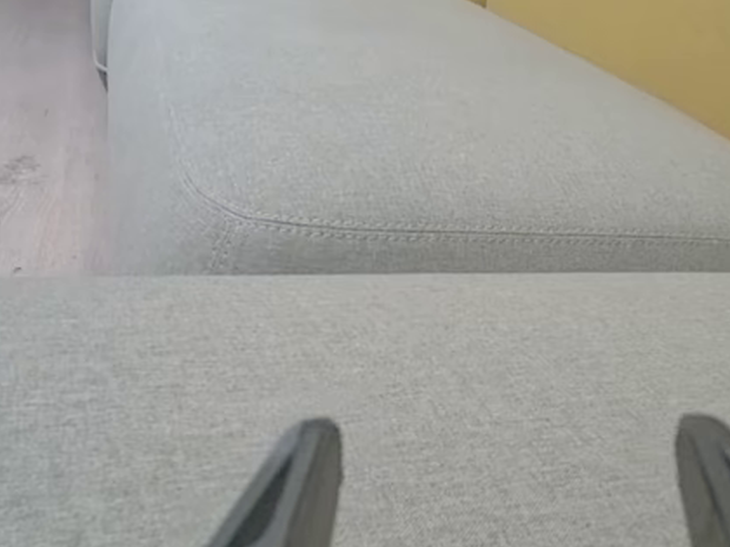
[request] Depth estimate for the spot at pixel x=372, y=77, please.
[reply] About 70.6 centimetres
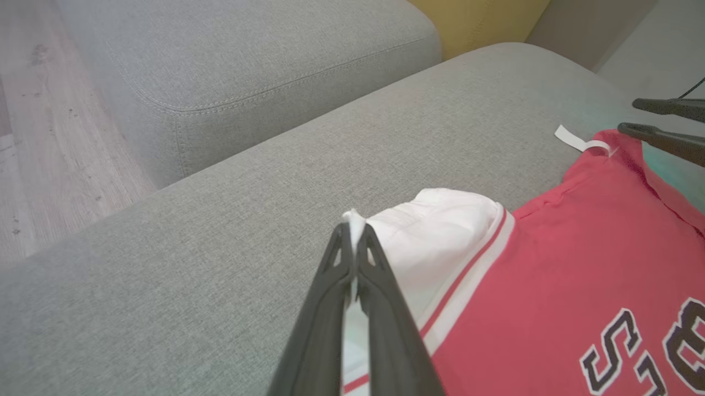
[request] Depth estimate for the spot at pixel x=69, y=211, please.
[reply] About 56.9 centimetres
